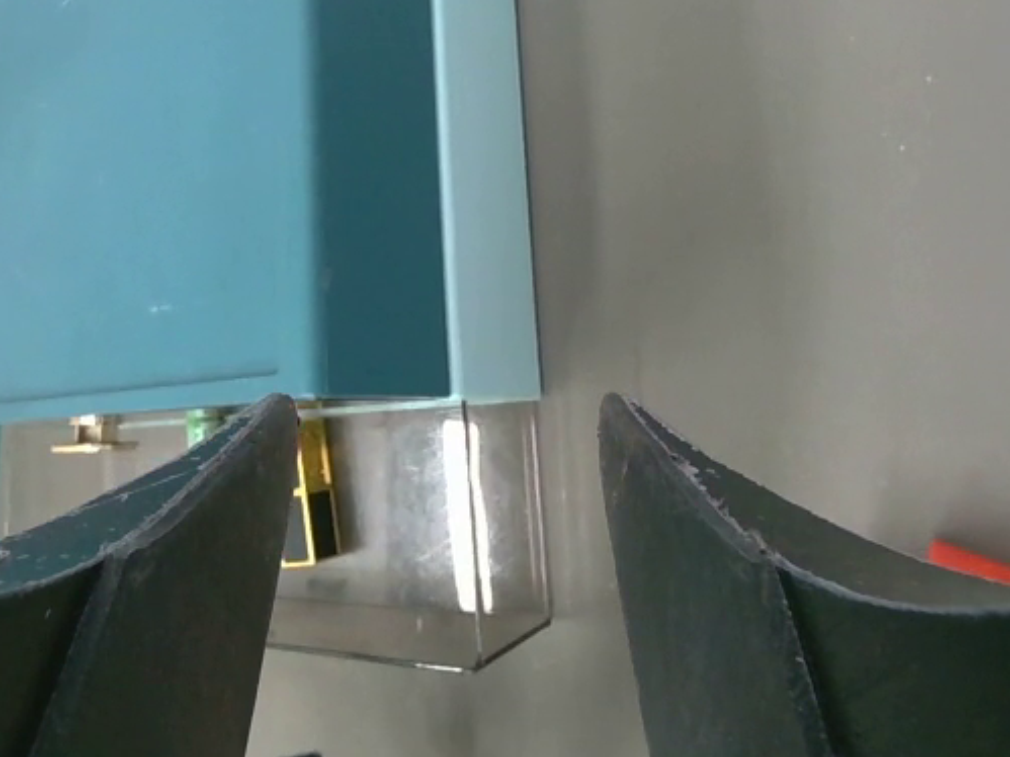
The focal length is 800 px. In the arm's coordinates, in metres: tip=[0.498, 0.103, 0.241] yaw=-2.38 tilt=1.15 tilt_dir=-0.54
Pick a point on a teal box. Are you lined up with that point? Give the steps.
Teal box: at (126, 136)
Where the gripper would land if lowered straight down: (721, 440)
Offset right in the picture: about -0.180 m
Offset up in the picture: about 0.114 m
Picture right, in the arm's axes = (cos(yaw), sin(yaw)) = (cos(-2.38), sin(-2.38)) = (-0.724, -0.690)
Picture up, in the arm's axes = (-sin(yaw), cos(yaw)) = (0.690, -0.724)
Move = offset right * picture right + offset up * picture up = -0.180 * (-0.724, -0.690) + 0.114 * (0.690, -0.724) = (0.209, 0.042) m
New position = tip + move = (0.498, 0.103) + (0.209, 0.042) = (0.707, 0.145) m
Distance to move = sqrt(0.209^2 + 0.042^2) = 0.213 m
Lined up (within 0.02 m)? 0.213 >= 0.02, so no
